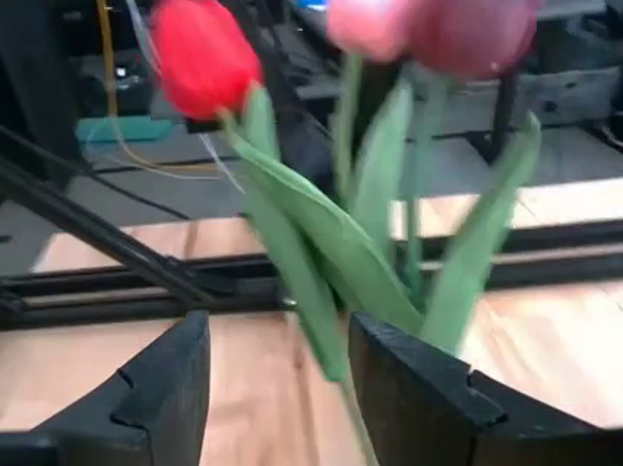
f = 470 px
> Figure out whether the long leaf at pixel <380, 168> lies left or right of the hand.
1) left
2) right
2)
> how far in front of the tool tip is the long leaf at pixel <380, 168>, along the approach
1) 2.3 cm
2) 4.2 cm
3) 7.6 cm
3)
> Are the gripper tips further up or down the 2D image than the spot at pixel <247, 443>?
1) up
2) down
1)
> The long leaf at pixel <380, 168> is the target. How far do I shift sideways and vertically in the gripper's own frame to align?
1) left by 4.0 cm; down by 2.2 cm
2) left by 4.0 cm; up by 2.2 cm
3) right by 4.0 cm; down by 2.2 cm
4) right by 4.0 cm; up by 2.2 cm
4)
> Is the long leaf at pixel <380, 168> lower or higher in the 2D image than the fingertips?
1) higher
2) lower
1)
